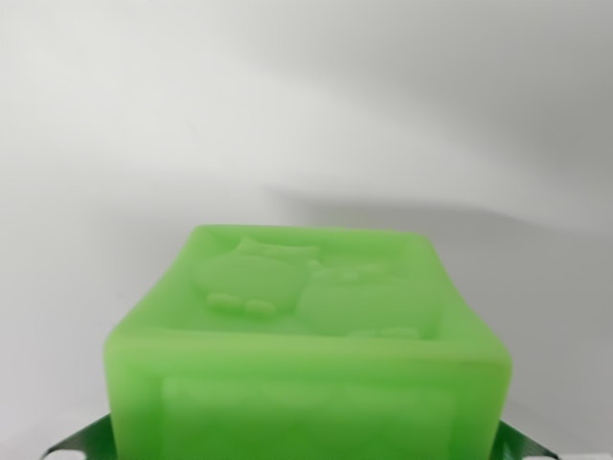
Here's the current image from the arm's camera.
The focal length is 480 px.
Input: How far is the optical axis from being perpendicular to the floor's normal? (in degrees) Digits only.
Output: 73
